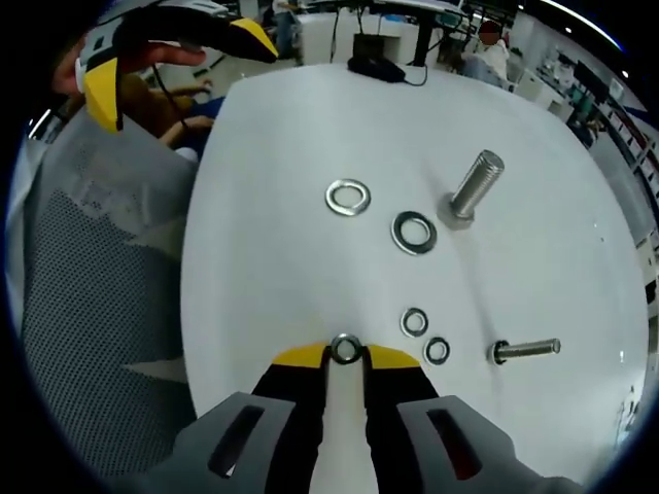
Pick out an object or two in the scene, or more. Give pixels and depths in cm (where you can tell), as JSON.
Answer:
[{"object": "large upright bolt", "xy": [474, 184], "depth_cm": 12.1}, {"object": "small washer", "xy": [346, 350], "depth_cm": 12.3}, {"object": "small upright bolt", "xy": [525, 350]}]

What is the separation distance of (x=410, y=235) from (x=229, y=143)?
0.217 metres

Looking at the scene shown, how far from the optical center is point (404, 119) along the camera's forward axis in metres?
0.221

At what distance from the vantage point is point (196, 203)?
0.172 m

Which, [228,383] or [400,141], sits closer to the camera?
[228,383]

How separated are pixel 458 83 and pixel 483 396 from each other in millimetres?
536

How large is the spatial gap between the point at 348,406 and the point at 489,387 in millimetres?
103

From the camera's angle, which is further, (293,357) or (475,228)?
(475,228)

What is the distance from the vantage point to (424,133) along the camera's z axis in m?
0.211

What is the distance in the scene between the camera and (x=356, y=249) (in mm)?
150

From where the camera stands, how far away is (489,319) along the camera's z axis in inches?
4.99

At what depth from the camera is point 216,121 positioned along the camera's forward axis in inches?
9.19

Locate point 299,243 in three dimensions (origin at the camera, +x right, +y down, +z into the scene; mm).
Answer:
(-27, -5, 153)

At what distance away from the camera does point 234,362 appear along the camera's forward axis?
0.118 meters

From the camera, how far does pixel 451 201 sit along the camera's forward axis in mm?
153

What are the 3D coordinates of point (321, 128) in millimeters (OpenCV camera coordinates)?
(-17, -134, 211)

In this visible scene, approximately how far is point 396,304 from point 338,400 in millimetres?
72

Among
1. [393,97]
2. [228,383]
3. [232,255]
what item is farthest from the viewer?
[393,97]
